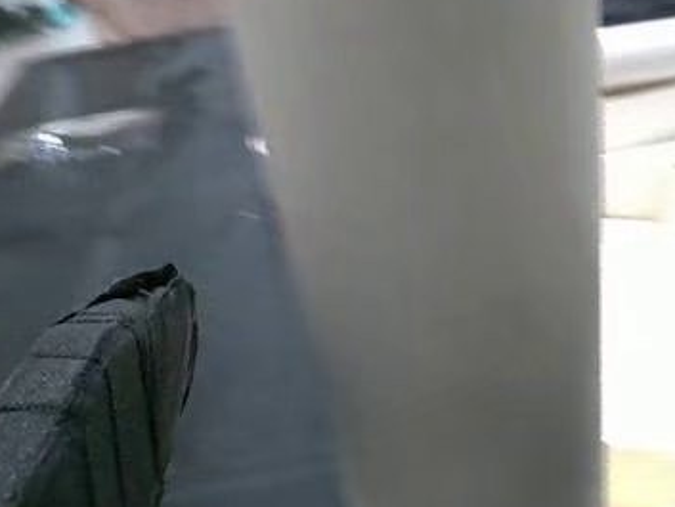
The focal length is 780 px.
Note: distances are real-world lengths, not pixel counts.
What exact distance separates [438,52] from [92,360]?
0.147ft

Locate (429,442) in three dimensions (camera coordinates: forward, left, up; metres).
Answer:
(0.088, -0.010, -0.021)

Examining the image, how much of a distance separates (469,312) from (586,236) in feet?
0.048

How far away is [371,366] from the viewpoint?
0.280 feet

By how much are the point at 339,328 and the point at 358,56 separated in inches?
1.27

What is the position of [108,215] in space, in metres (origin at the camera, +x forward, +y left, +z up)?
(0.442, 0.129, 0.022)

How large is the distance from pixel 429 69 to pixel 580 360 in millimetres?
40

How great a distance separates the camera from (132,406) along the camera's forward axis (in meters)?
0.085

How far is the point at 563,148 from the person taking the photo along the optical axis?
71mm

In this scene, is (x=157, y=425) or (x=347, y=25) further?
(x=157, y=425)

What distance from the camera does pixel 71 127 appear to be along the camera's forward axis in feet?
1.800

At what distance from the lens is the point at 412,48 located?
63 millimetres

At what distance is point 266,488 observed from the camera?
0.908ft

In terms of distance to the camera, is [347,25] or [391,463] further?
[391,463]

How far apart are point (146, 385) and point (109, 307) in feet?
0.034

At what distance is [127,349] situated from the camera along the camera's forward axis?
8.4 centimetres

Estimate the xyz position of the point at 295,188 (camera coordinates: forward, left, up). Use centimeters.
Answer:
(7.8, 0.4, 0.7)

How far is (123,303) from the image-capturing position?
9.3 centimetres

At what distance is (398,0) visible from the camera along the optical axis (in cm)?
6.1
